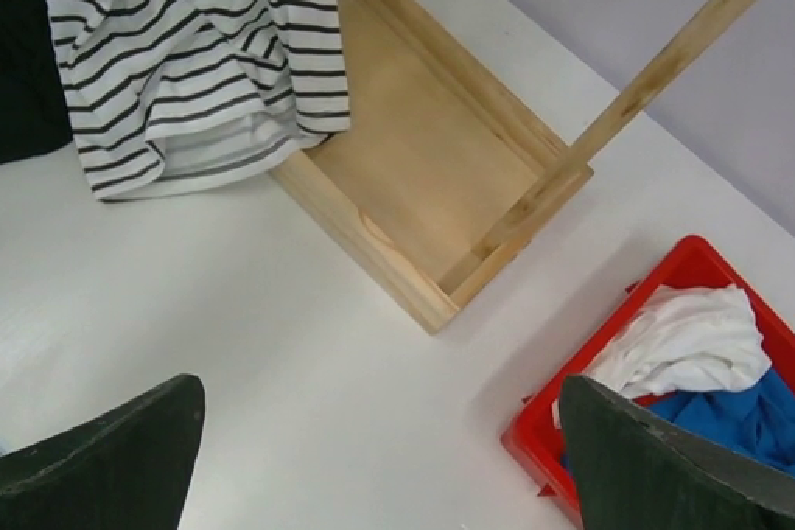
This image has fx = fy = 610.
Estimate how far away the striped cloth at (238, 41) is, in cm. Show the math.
Real size: about 23.3 cm
Edge pixels: (57, 64), (338, 29)
Apparent size = sqrt((338 - 57)^2 + (64 - 29)^2) = 283 px
Depth = focal length * real size / apparent size = 610 * 23.3 / 283 = 50.2 cm
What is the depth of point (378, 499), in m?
0.514
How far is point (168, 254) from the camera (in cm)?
53.7
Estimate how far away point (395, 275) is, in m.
0.542
